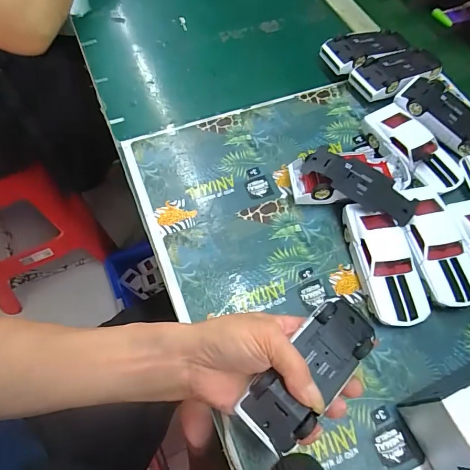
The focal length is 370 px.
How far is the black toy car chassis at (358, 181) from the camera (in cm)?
39.3
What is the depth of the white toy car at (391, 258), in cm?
37.0
